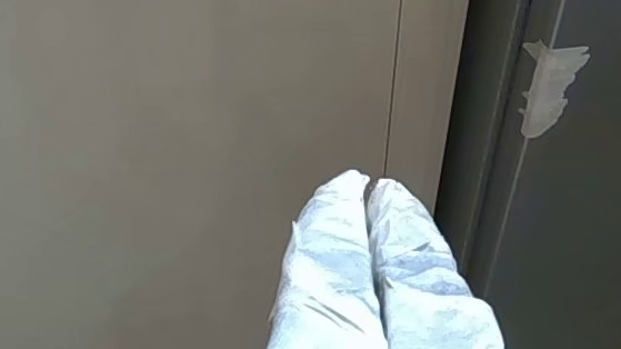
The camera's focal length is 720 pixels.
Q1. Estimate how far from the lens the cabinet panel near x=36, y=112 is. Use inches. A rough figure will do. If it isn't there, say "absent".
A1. 23 inches

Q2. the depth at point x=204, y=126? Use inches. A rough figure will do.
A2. 26 inches

